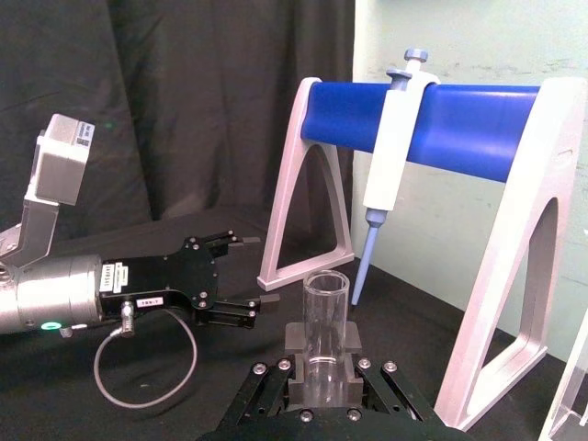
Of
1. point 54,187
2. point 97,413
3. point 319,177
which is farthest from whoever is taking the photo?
point 319,177

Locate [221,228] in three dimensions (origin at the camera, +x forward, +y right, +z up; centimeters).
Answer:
(71.0, -14.0, -1.4)

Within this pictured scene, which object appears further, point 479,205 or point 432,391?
point 479,205

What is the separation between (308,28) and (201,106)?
0.28 m

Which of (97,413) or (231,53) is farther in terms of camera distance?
(231,53)

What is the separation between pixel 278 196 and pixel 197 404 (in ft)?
0.86

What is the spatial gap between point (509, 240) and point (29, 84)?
0.67m

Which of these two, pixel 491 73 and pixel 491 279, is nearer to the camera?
pixel 491 279

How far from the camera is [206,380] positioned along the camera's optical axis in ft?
1.19

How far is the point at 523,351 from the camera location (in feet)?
1.23

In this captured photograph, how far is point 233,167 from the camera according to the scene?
2.647 feet

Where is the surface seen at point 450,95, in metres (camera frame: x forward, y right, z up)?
(0.296, 0.129, 0.104)

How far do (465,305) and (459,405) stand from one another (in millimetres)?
591

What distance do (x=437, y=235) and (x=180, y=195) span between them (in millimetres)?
578

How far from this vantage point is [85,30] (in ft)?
1.84

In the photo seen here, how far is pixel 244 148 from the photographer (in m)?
0.80

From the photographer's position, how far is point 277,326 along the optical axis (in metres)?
0.44

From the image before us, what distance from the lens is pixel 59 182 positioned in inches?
8.44

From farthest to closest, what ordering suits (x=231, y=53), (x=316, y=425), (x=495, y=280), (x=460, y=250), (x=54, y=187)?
1. (x=460, y=250)
2. (x=231, y=53)
3. (x=495, y=280)
4. (x=54, y=187)
5. (x=316, y=425)

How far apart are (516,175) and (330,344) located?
0.629ft

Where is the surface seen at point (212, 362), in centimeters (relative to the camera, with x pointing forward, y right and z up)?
(38.5, -8.6, -15.1)

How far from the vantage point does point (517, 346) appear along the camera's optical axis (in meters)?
0.38

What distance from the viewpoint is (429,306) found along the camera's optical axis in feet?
1.57
